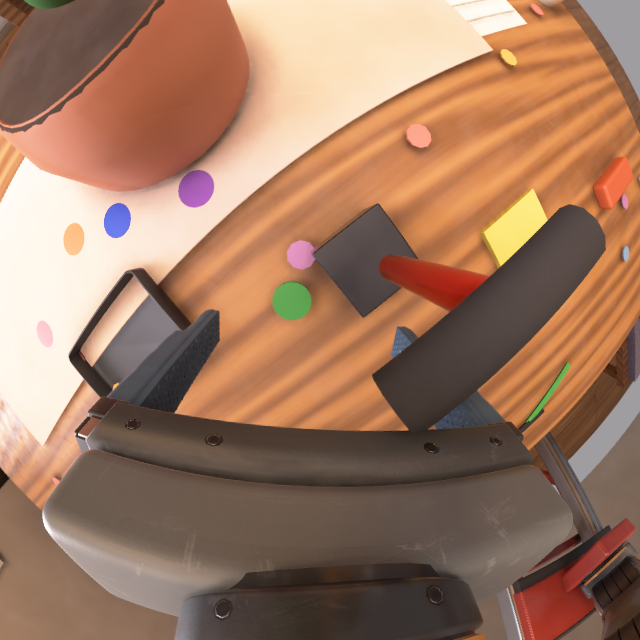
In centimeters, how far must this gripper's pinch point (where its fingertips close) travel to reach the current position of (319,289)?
13.0

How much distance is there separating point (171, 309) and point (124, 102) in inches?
8.86

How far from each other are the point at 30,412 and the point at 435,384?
0.666m

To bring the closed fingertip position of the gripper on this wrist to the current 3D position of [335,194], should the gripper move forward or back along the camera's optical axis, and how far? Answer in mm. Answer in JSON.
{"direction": "forward", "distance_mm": 94}

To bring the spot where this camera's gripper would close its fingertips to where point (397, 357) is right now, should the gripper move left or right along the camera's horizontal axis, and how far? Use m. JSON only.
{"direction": "right", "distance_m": 0.033}

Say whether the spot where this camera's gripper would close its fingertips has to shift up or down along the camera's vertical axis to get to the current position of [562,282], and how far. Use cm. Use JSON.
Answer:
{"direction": "up", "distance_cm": 2.2}

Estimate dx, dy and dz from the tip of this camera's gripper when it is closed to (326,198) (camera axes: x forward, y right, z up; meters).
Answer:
(0.095, 0.016, 0.145)

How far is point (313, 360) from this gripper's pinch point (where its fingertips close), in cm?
15.1

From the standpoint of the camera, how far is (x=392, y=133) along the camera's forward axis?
285 millimetres

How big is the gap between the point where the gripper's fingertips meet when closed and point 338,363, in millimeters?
159

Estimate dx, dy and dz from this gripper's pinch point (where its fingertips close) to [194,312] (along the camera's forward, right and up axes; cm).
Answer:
(11.8, -14.2, 1.9)

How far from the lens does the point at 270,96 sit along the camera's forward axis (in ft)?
0.840

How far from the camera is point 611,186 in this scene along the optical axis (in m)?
0.278

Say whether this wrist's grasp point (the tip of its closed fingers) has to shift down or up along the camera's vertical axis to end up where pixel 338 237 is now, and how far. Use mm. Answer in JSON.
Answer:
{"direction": "up", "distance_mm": 85}

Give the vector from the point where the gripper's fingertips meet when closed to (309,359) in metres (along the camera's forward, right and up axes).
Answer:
(0.145, -0.004, -0.038)

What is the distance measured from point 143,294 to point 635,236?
3.016 feet

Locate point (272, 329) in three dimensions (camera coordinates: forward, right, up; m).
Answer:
(0.339, -0.056, -0.011)

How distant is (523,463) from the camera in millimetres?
65

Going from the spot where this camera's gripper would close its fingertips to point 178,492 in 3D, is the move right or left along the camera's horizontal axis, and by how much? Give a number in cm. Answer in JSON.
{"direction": "left", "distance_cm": 2.1}

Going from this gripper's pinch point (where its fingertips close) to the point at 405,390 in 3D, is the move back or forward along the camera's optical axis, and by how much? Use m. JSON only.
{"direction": "back", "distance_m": 0.130}
